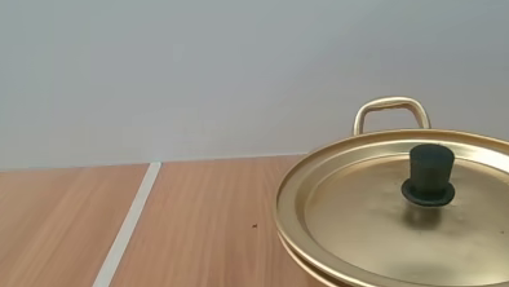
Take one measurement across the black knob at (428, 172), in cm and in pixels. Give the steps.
True span ≈ 3.3 cm
Edge pixels: (428, 144), (428, 206)
Apparent span = 206 - 144 = 62 px
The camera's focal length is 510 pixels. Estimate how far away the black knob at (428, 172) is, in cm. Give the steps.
Depth = focal length × true span / apparent span = 510 × 3.3 / 62 = 27.1 cm
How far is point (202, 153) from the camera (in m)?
0.501
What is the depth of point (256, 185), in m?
0.453
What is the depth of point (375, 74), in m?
0.447
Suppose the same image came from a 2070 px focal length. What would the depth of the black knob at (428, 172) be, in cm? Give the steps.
Depth = focal length × true span / apparent span = 2070 × 3.3 / 62 = 110.2 cm
